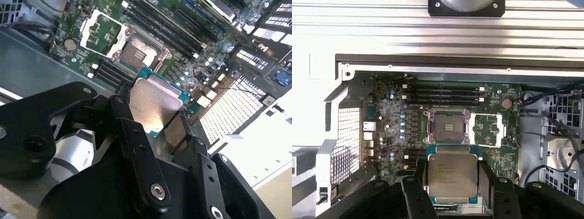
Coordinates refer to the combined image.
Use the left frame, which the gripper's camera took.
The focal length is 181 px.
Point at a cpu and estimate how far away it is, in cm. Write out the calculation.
Pixel: (153, 105)
Opposite edges: (133, 84), (172, 117)
Size in the image = sqrt((172 - 133)^2 + (117 - 84)^2) = 51 px
Actual size: about 4.2 cm
Distance = focal length * actual size / size in the image = 181 * 4.2 / 51 = 14.9 cm
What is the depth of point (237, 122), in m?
0.263
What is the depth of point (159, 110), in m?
0.145
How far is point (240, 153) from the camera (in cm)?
49.2
